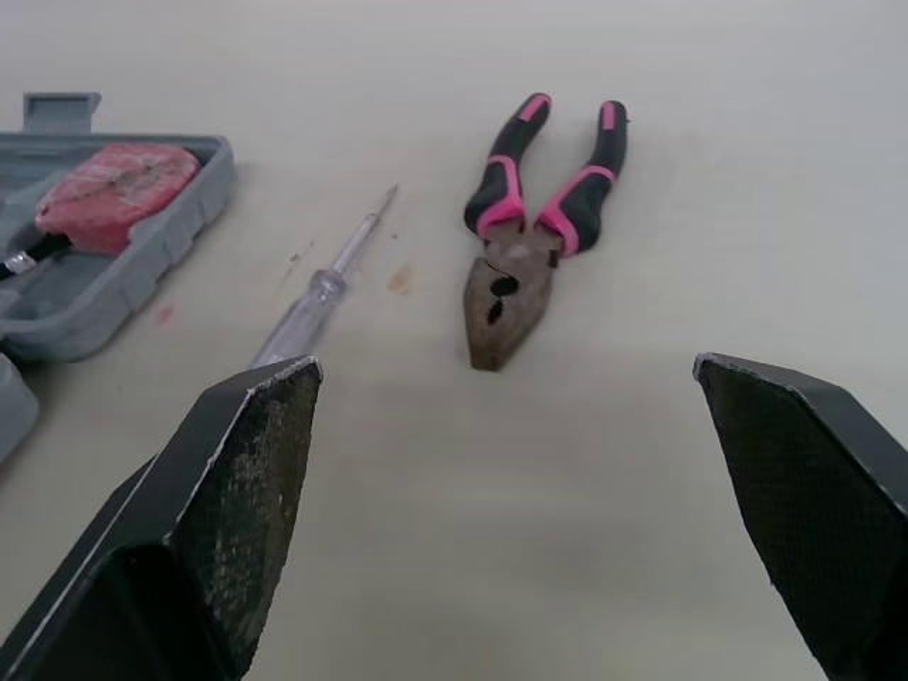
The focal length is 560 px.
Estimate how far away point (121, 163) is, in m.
0.231
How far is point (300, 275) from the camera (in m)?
0.196
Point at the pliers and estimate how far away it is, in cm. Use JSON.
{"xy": [508, 284], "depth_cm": 17.2}
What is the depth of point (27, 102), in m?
0.266
